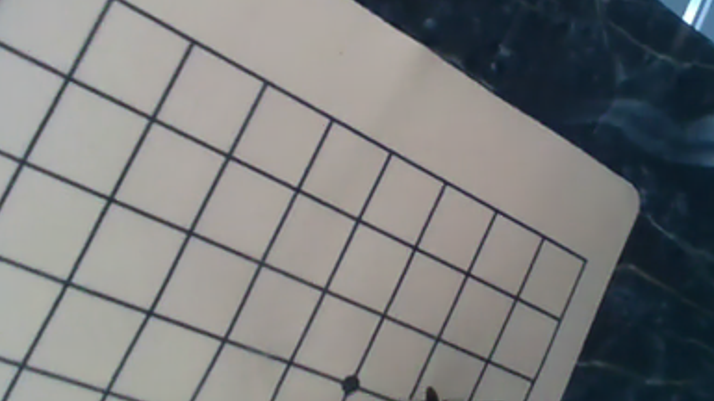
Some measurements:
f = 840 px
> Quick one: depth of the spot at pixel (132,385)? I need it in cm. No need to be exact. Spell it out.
Twenty-four centimetres.
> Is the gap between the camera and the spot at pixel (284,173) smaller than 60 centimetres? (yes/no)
Yes.
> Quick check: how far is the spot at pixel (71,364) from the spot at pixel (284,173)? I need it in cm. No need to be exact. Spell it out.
Eight centimetres.
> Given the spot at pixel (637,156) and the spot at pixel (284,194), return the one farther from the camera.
The spot at pixel (637,156).
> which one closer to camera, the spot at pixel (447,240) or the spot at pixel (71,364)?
The spot at pixel (71,364).
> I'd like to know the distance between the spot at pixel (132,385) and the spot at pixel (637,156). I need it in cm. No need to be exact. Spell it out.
Nineteen centimetres.
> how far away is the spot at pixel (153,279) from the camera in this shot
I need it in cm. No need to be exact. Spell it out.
Twenty-four centimetres.
